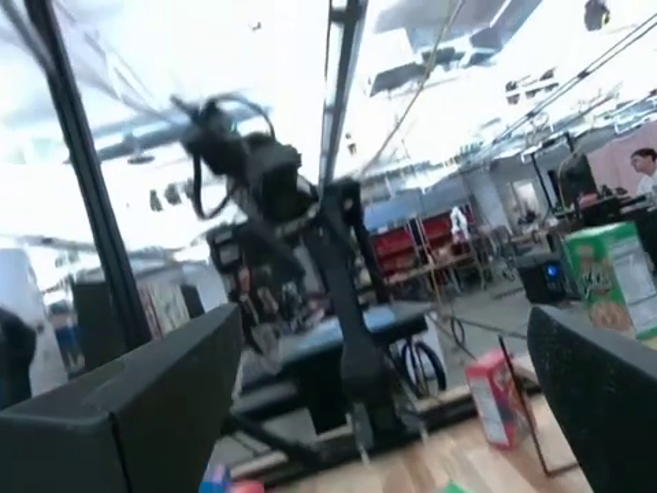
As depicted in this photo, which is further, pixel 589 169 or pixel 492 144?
pixel 492 144

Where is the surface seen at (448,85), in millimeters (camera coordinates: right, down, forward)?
(1259, -1685, 4604)

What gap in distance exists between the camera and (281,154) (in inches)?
19.26

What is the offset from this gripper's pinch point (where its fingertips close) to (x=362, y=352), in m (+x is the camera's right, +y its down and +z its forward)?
(0.043, 0.161, 0.644)

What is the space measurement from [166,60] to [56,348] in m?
2.428

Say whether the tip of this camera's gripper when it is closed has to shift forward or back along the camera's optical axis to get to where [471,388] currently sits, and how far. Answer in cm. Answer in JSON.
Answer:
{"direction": "forward", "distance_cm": 53.4}

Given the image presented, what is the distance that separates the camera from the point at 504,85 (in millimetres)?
4511

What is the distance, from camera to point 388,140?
15.711 feet

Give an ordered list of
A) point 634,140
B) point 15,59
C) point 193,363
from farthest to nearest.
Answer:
point 634,140 > point 15,59 > point 193,363

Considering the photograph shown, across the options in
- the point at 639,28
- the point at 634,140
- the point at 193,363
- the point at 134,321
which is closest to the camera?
the point at 193,363

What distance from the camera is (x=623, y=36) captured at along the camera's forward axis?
13.473 ft

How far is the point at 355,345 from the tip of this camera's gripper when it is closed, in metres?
0.661

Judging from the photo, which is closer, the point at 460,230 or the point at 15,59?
the point at 15,59

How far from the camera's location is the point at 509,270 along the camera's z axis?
15.256 ft

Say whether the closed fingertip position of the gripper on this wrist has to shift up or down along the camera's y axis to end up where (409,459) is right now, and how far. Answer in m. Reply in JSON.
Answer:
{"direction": "down", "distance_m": 0.309}

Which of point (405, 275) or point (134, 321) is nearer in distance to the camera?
point (134, 321)

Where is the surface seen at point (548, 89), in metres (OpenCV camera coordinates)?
(2.236, -1.593, 4.407)

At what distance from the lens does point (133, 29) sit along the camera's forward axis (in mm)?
3274

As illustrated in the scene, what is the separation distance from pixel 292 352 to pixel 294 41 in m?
3.212

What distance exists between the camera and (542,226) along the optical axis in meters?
4.463

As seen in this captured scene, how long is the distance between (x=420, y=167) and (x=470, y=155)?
0.533 metres

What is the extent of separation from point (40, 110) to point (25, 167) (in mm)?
577

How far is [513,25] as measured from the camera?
408.1 cm

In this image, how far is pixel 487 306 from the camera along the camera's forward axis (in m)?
4.737

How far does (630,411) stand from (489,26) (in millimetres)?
4803

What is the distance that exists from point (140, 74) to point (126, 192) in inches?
43.24

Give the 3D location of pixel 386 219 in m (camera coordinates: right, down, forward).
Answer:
(0.642, -0.290, 4.845)
